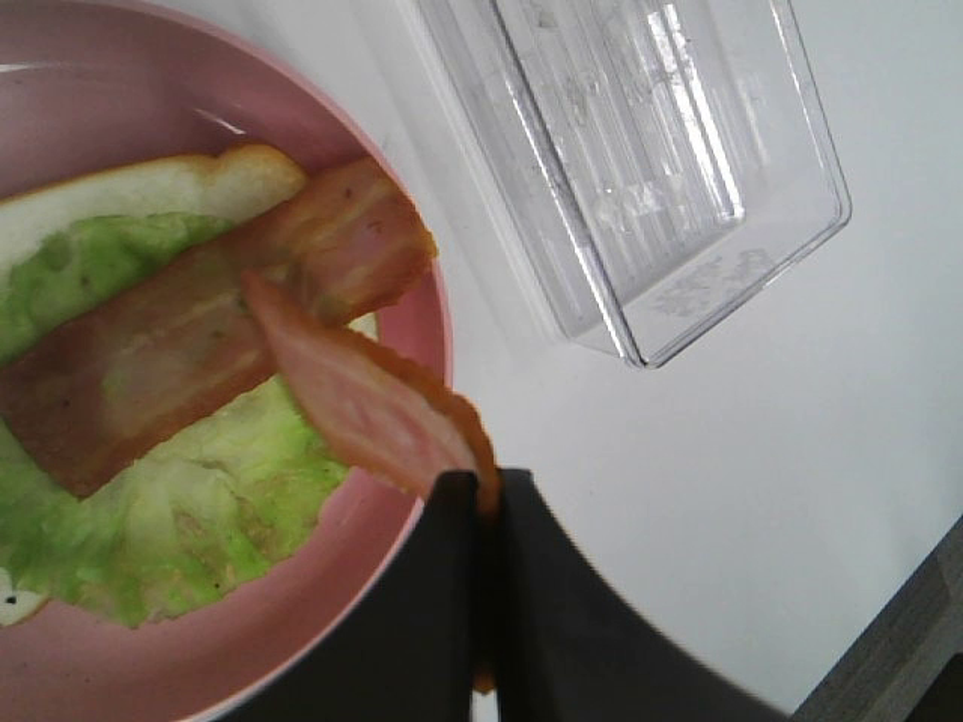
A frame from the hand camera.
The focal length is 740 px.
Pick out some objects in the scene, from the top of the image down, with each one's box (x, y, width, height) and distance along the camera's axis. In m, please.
- clear plastic container: [417, 0, 433, 367], 0.334 m
- pink bowl: [0, 0, 448, 722], 0.214 m
- white bread slice: [0, 144, 307, 130], 0.224 m
- green lettuce leaf: [0, 214, 346, 412], 0.227 m
- white bread slice: [348, 313, 31, 27], 0.244 m

